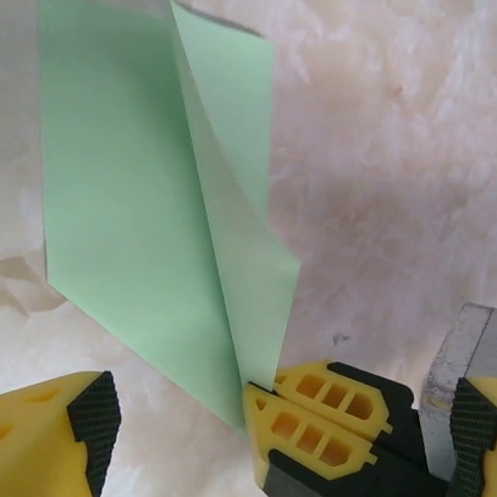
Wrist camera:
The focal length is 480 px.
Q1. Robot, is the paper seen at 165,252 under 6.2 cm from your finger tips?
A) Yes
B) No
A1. B)

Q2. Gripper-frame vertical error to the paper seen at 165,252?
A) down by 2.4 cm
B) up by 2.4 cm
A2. A)

